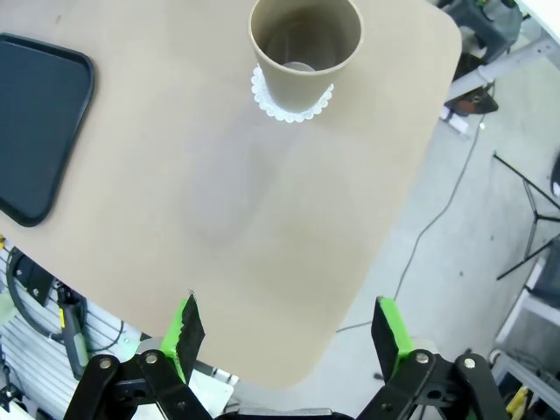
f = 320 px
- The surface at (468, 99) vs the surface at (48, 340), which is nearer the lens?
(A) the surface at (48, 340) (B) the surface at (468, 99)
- A
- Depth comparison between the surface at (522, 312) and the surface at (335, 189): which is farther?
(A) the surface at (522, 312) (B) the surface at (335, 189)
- A
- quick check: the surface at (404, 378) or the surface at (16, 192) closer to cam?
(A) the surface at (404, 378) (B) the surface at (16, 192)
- A
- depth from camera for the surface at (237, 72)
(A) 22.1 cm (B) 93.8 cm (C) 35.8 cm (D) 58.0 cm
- C
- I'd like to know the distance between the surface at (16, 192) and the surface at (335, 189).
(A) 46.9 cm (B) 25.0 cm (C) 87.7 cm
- A
